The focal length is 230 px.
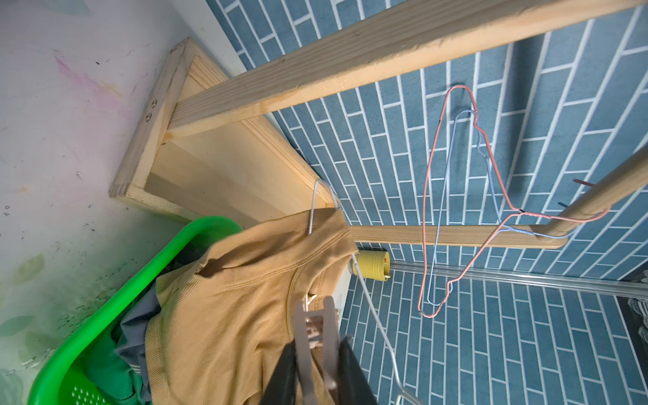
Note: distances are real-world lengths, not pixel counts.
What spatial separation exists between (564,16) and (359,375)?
7.35 inches

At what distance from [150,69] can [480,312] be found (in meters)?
1.101

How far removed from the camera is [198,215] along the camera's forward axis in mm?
349

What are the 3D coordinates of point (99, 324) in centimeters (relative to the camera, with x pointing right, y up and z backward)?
(-20.5, -9.4, -21.3)

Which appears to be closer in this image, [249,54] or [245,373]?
[245,373]

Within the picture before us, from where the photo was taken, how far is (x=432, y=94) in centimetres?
42.9

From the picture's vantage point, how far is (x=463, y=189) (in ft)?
1.948

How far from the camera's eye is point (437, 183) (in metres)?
0.603

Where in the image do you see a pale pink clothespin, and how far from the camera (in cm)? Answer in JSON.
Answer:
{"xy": [315, 333], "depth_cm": 8.7}

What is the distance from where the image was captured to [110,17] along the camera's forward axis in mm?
296

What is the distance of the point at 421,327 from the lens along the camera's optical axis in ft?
2.842

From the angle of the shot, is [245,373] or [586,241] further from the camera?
[586,241]

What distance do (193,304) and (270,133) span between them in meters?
0.358

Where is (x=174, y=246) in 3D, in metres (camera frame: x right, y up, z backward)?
(-0.171, -0.033, -0.274)

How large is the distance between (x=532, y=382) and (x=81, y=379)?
1048mm

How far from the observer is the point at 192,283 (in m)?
0.226

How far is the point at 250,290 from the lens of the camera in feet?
0.810

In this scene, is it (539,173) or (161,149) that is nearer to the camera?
(161,149)
